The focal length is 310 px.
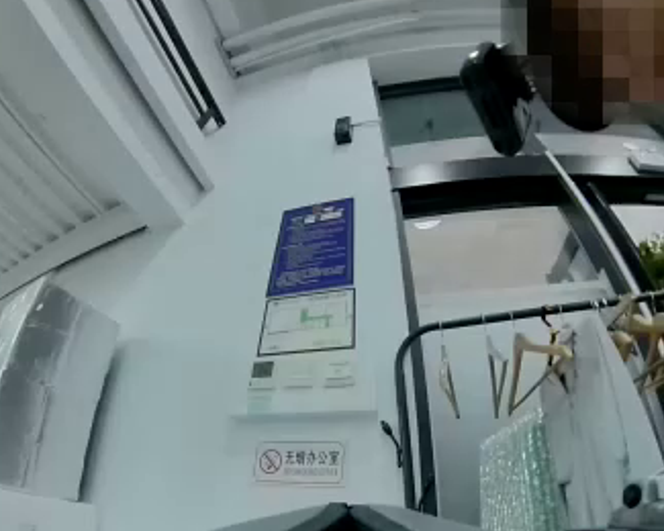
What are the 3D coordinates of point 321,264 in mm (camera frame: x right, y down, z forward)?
(-35, -5, 1070)

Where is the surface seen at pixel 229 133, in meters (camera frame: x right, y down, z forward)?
(-0.770, -1.033, 2.364)

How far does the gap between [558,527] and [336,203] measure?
4.135 ft

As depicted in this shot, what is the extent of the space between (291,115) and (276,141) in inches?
16.50

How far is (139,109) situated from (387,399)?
168.7 cm

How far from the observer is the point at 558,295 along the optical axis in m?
1.145

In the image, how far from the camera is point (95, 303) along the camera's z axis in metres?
1.429

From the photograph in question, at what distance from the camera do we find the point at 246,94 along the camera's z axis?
120.07 inches

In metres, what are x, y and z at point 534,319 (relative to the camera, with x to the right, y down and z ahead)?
(0.580, 0.128, 0.780)

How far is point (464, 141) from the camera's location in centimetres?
265.1

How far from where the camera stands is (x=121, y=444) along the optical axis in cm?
82.4

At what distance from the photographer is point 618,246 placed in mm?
1140

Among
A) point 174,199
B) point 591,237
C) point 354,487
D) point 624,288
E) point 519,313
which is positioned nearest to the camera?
point 354,487

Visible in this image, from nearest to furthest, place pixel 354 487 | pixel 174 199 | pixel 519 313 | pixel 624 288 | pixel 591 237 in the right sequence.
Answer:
pixel 354 487 → pixel 519 313 → pixel 624 288 → pixel 591 237 → pixel 174 199

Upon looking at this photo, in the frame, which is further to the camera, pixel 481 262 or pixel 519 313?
pixel 481 262

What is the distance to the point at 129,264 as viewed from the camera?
1.548 metres

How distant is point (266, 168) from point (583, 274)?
175.1cm

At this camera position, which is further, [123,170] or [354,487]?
[123,170]

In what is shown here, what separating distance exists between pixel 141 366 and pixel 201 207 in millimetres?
936

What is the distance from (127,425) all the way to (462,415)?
1121 mm

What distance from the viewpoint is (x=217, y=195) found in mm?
1696

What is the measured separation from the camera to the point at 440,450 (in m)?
0.716

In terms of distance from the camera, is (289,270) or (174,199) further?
(174,199)
